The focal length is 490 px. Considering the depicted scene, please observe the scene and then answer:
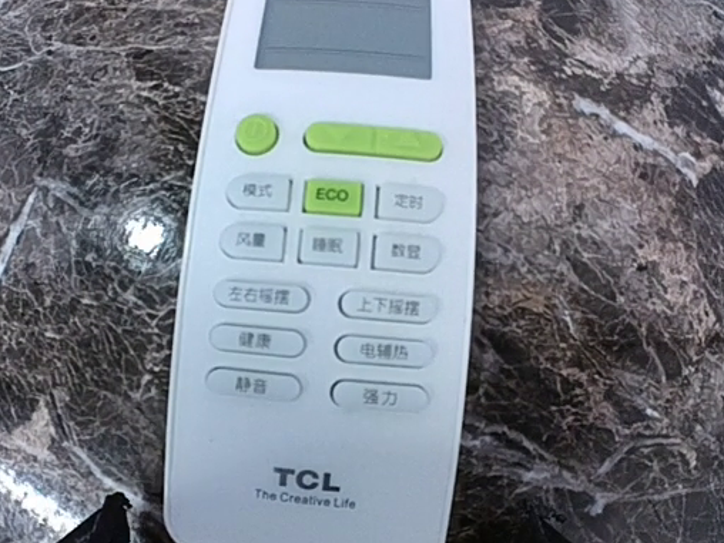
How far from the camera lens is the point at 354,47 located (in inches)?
3.76

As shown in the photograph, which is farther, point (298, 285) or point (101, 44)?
point (101, 44)

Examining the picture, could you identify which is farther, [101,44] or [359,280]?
[101,44]

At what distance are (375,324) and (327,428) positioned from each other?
0.81 inches

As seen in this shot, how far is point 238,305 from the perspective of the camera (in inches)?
3.36

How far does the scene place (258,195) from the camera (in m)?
0.089

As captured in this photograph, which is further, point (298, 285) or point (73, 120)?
point (73, 120)

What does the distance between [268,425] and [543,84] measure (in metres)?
0.103

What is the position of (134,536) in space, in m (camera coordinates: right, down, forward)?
(-0.052, 0.062, 0.093)

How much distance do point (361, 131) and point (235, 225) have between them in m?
0.030

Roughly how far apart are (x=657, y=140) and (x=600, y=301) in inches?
1.93

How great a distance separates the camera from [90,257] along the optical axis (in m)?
0.102

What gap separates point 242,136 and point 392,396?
2.22 inches

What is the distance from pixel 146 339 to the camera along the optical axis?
0.328ft

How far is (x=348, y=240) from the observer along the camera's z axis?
0.088 m

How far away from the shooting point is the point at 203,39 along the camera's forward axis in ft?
0.365

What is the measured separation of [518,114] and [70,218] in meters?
0.112

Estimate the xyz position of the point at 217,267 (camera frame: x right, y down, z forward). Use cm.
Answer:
(-2.7, -0.1, 8.7)

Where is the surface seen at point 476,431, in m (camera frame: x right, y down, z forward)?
(0.025, 0.034, 0.100)

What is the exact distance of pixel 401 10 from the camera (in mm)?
97

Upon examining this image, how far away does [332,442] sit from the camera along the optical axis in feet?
0.274
